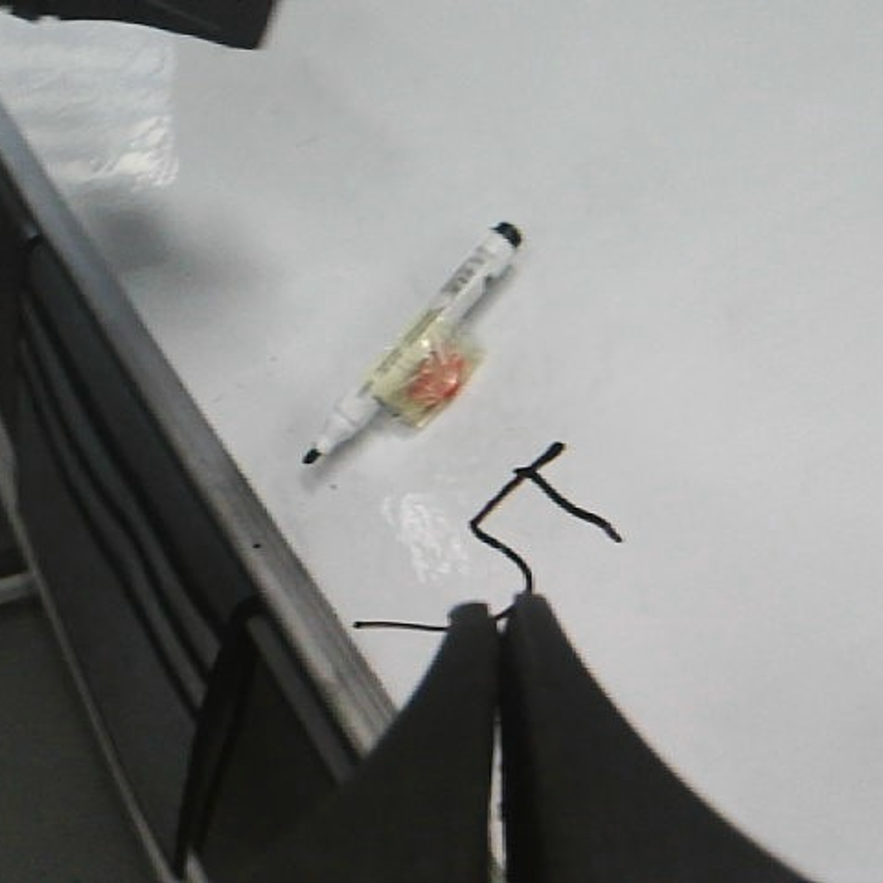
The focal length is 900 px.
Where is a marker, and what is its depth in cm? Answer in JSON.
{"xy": [488, 262], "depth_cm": 38.9}
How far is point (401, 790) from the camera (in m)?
0.072
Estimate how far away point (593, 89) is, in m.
0.423
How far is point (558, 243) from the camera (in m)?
0.398
